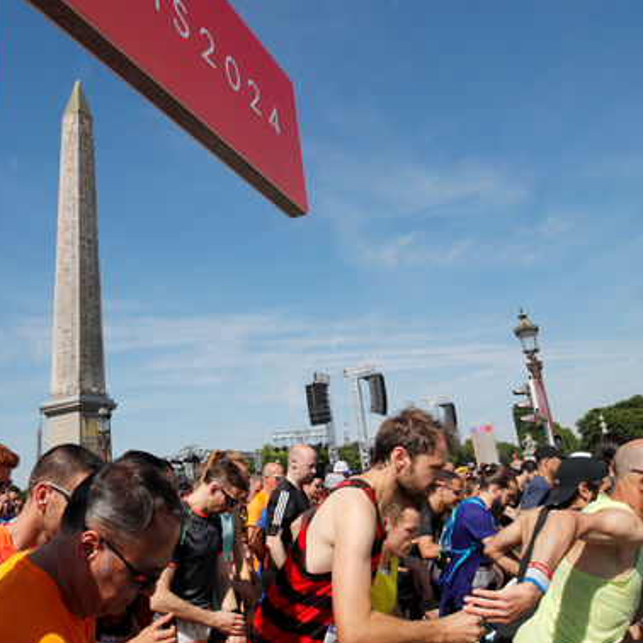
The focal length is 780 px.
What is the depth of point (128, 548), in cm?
164.9
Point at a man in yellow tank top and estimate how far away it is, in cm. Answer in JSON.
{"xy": [606, 609], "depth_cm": 244.5}
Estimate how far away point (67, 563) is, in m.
1.647
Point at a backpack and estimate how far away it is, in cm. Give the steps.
Position in the image: (446, 538)
Opposite edges: (444, 582), (472, 495)
Size in pixels = sqrt((472 - 444)^2 + (582 - 495)^2) = 91 px
True size: about 49.8 cm
Depth = focal length * true size / size in pixels = 780 * 49.8 / 91 = 426.9 cm
